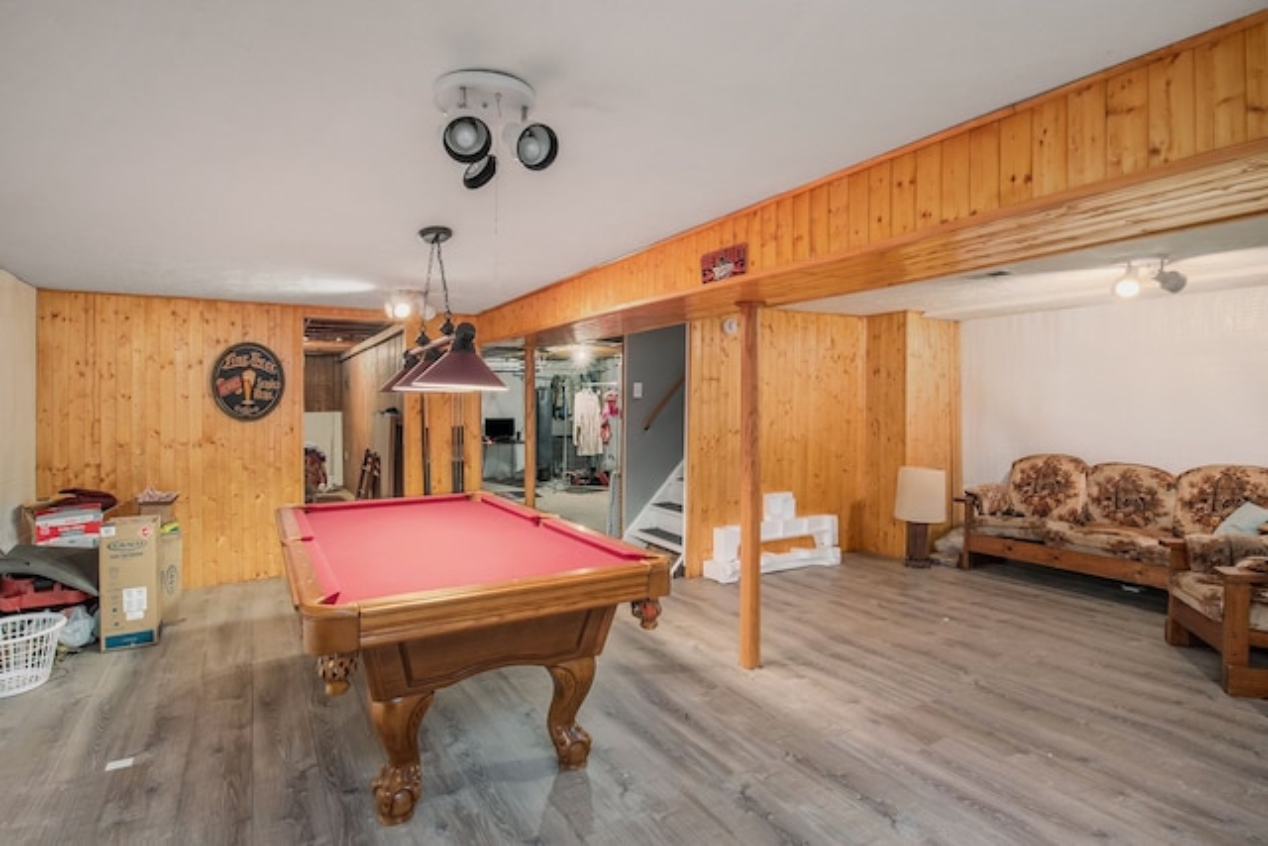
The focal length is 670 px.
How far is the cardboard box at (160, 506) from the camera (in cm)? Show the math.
Opposite edges: (135, 500), (178, 500)
Actual size ≈ 32.8 cm
Size in pixels = 178 - 135 = 43 px
Depth = focal length * actual size / size in pixels = 670 * 32.8 / 43 = 511.1 cm
